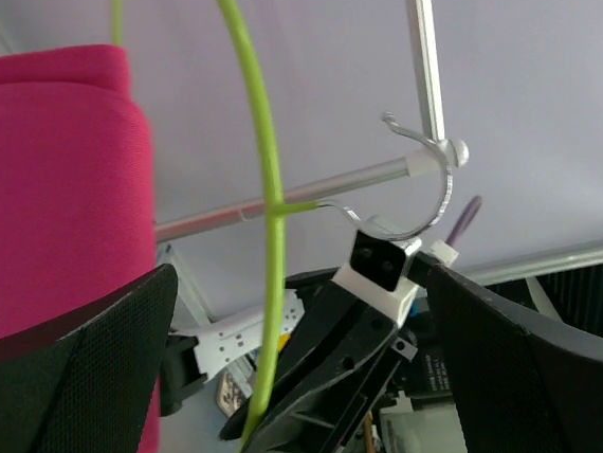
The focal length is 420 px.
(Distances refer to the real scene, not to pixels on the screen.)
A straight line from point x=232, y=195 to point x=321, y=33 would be 309mm long.
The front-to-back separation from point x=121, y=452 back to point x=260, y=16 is 462mm.
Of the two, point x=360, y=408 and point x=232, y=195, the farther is point x=232, y=195.
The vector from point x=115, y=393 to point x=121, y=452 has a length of 17mm.
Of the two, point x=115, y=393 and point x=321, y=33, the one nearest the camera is point x=115, y=393.
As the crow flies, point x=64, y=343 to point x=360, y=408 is 229mm.
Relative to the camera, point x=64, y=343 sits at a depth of 82mm.
